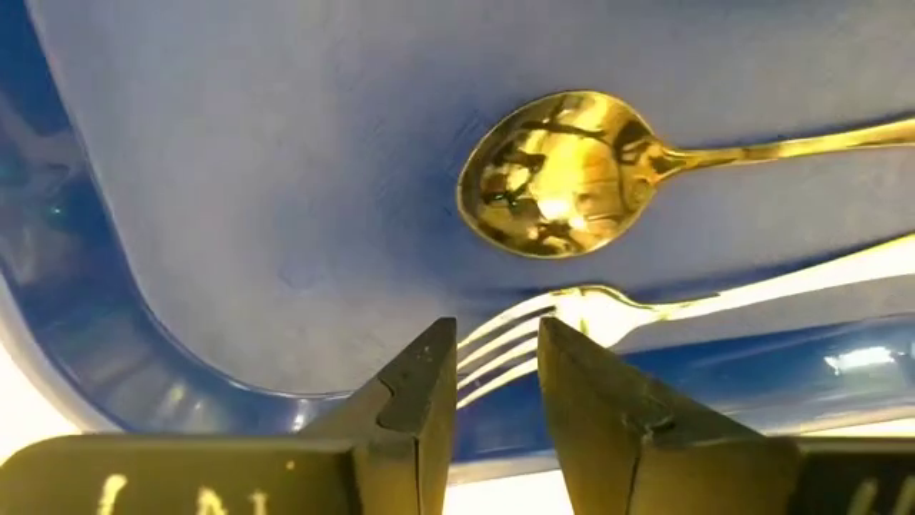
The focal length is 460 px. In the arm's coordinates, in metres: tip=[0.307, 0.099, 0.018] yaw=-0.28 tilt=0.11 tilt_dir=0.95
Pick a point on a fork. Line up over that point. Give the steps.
Fork: pixel (592, 306)
Where the gripper would land: (495, 314)
Offset right in the image ≈ 0.027 m
Offset up in the image ≈ 0.003 m
Image right, in the arm's axes = (cos(yaw), sin(yaw)) = (cos(-0.28), sin(-0.28)) = (0.961, -0.276)
Image up, in the arm's axes = (-sin(yaw), cos(yaw)) = (0.276, 0.961)
Move = offset right × image right + offset up × image up = 0.027 × (0.961, -0.276) + 0.003 × (0.276, 0.961) = (0.027, -0.005) m
Target = tip + move = (0.307, 0.099) + (0.027, -0.005) = (0.334, 0.094) m
Length of the move = √(0.027² + (-0.005)²) = 0.027 m
Lined up before the move (within 0.02 m)? 0.027 ≥ 0.02, so no
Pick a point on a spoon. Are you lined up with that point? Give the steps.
Spoon: pixel (566, 169)
Where the gripper would land: (495, 314)
Offset right in the image ≈ 0.017 m
Offset up in the image ≈ 0.039 m
Image right, in the arm's axes = (cos(yaw), sin(yaw)) = (cos(-0.28), sin(-0.28)) = (0.961, -0.276)
Image up, in the arm's axes = (-sin(yaw), cos(yaw)) = (0.276, 0.961)
Move = offset right × image right + offset up × image up = 0.017 × (0.961, -0.276) + 0.039 × (0.276, 0.961) = (0.027, 0.033) m
Target = tip + move = (0.307, 0.099) + (0.027, 0.033) = (0.334, 0.132) m
Length of the move = √(0.027² + 0.033²) = 0.043 m
Lined up (within 0.02 m)? 0.043 ≥ 0.02, so no
